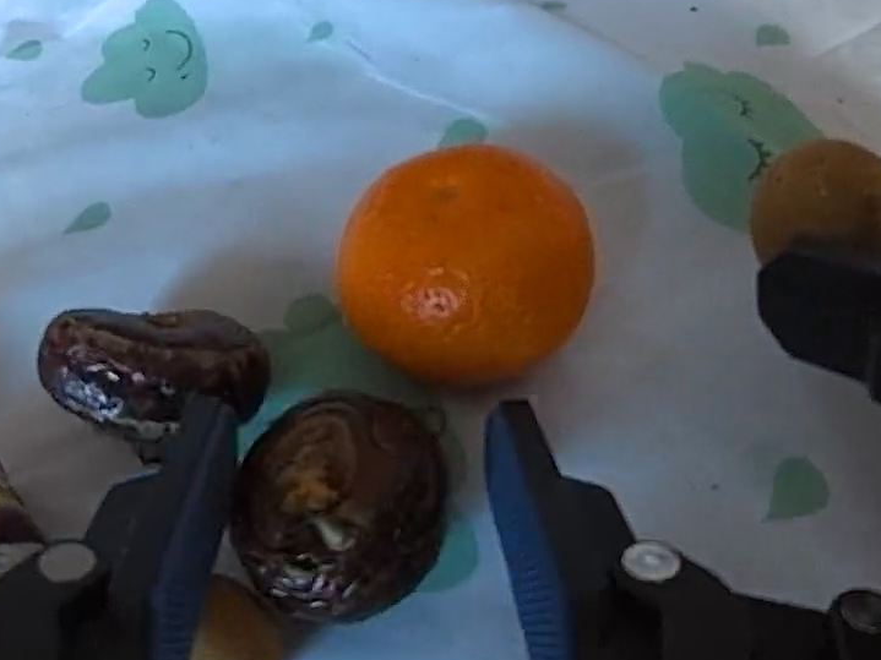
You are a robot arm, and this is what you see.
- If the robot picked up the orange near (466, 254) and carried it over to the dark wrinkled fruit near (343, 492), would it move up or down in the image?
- Down
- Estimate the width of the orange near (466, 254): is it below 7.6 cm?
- Yes
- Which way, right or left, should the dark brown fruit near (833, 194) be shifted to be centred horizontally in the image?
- Left
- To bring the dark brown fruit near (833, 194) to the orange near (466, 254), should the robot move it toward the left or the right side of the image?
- Left
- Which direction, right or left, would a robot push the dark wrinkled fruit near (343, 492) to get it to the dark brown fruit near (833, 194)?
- Right
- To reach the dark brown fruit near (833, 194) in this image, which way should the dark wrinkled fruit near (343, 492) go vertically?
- Up
